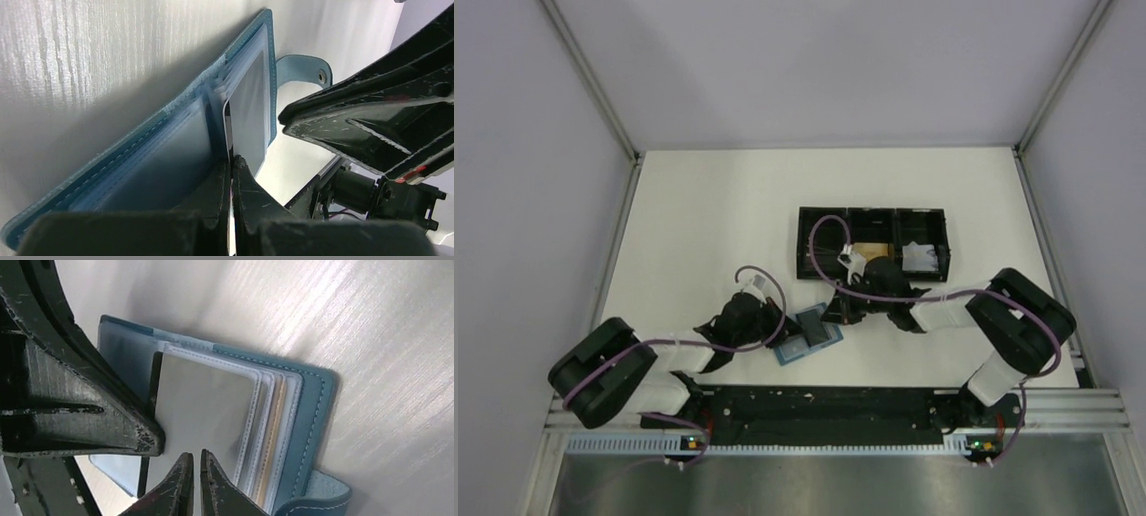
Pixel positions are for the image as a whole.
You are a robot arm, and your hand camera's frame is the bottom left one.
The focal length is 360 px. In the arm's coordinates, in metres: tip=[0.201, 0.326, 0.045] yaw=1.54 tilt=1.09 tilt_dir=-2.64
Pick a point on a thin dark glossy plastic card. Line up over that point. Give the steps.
Thin dark glossy plastic card: at (206, 413)
Going straight down, the gripper lands at: (233, 454)
Error right in the picture ≈ -0.015 m
Error up in the picture ≈ 0.019 m
Picture right, in the arm's axes = (cos(yaw), sin(yaw)) = (cos(1.54), sin(1.54)) = (0.031, 1.000)
Picture up, in the arm's axes = (-sin(yaw), cos(yaw)) = (-1.000, 0.031)
Move = error right × picture right + error up × picture up = -0.015 × (0.031, 1.000) + 0.019 × (-1.000, 0.031) = (-0.019, -0.014) m
Target = tip + move = (0.201, 0.326) + (-0.019, -0.014) = (0.182, 0.312) m
Distance to move = √((-0.019)² + (-0.014)²) = 0.024 m
Lined up before moving (within 0.02 m)? 0.024 ≥ 0.02, so no
